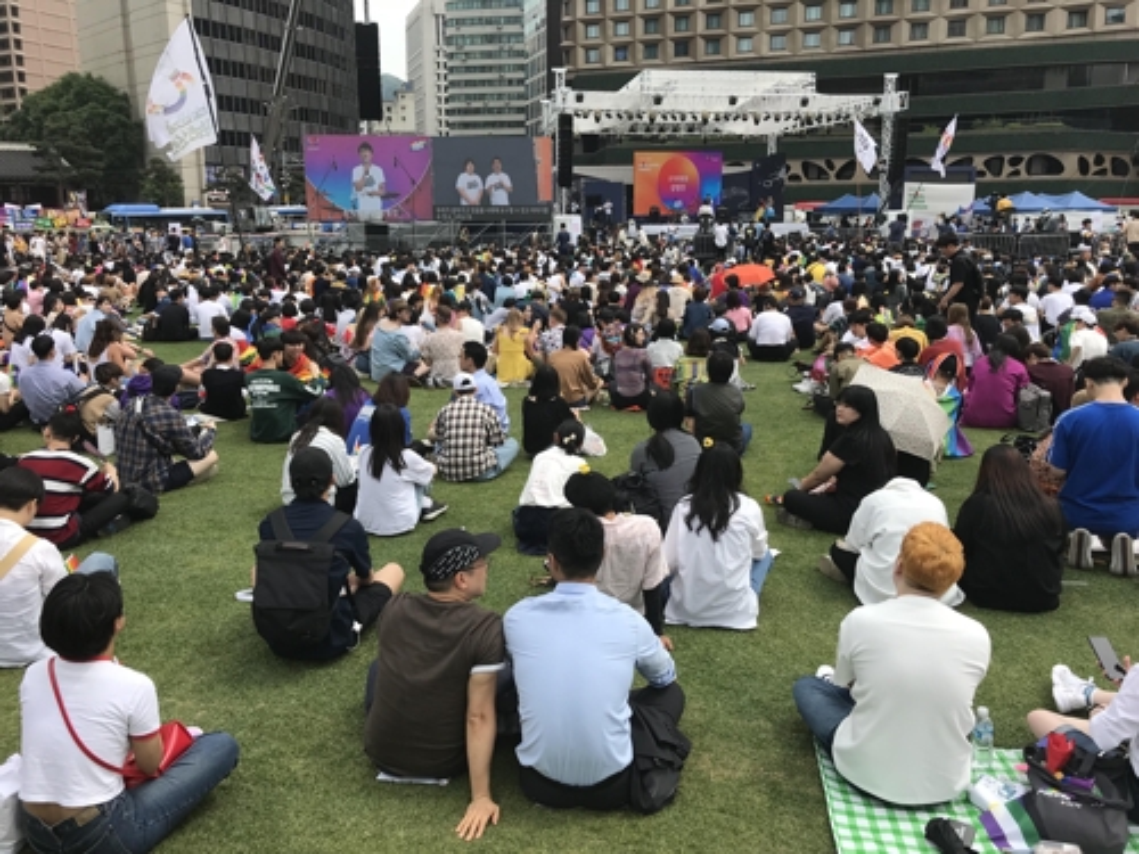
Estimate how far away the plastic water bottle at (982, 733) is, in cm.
382.4
